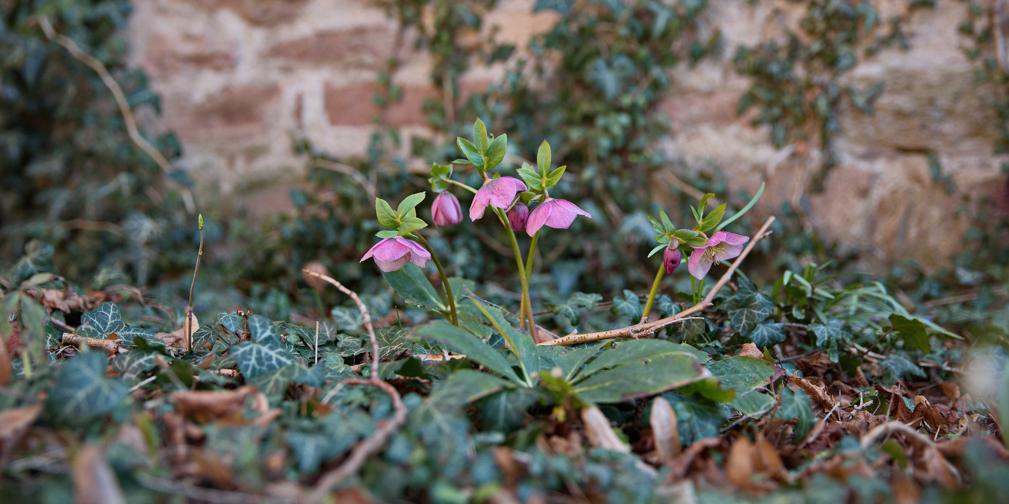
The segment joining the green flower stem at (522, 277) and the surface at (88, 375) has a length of 345 mm.
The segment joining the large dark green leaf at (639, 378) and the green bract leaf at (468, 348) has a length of 136 mm.
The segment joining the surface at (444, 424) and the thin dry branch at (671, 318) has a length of 284 mm.
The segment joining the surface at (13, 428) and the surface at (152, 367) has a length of 112 mm.
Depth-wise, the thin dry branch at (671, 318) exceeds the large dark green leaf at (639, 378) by 134 mm.
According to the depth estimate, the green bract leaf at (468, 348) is 523 mm from the camera.
